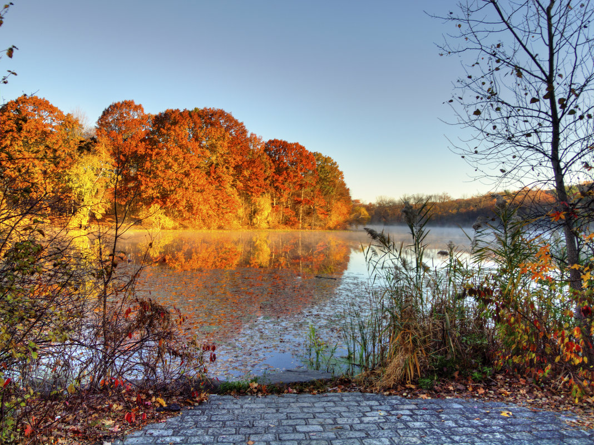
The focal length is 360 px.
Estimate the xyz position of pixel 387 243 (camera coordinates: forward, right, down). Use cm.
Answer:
(511, 127, 30)

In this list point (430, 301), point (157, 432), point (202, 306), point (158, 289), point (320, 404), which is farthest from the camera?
point (158, 289)

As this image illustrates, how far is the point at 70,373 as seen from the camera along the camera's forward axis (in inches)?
146

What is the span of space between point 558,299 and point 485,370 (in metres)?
1.61

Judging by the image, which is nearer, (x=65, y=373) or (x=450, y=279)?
(x=65, y=373)

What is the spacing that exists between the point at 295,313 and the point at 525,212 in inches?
190

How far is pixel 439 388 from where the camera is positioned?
13.4ft

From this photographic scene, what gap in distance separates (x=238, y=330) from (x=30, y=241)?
456cm

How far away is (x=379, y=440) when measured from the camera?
295cm

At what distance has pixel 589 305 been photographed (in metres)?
3.40

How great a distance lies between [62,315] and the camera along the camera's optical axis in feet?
8.80

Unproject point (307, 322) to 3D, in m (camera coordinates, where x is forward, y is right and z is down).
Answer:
(7.31, 0.22, 2.01)

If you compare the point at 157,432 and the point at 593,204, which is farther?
the point at 593,204

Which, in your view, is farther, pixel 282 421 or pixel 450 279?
pixel 450 279

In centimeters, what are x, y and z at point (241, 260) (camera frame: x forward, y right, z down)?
(1605, -246, 169)

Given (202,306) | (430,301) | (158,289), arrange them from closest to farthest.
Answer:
(430,301)
(202,306)
(158,289)

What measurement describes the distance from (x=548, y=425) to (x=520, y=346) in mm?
1071

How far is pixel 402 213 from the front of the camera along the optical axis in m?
4.55

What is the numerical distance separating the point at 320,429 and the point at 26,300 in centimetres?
255

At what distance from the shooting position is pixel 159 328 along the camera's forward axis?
498 centimetres

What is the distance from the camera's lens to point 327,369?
507 cm

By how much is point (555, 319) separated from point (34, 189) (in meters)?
6.08

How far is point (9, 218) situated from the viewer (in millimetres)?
2916
